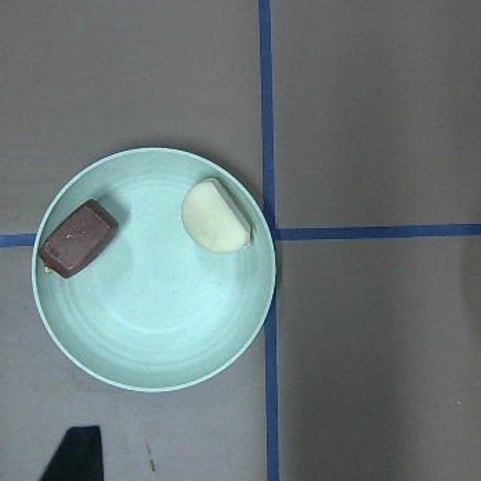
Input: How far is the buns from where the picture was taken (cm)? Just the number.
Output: 51.0
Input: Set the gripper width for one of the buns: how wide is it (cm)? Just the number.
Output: 4.6
